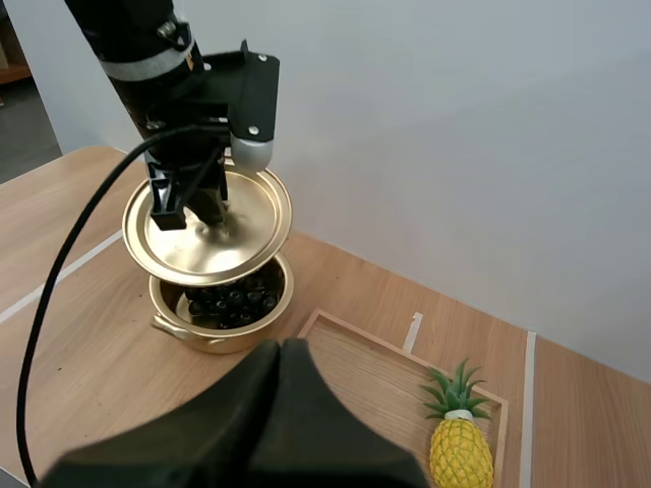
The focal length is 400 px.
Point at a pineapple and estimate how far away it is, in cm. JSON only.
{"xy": [460, 452], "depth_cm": 37.5}
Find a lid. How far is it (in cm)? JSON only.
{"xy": [199, 254], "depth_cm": 39.1}
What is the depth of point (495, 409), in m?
0.466
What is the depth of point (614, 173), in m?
0.415
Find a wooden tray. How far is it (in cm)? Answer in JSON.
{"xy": [371, 375], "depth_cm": 47.8}
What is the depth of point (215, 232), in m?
0.407
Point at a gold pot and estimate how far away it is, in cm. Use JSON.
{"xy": [173, 319], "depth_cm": 40.9}
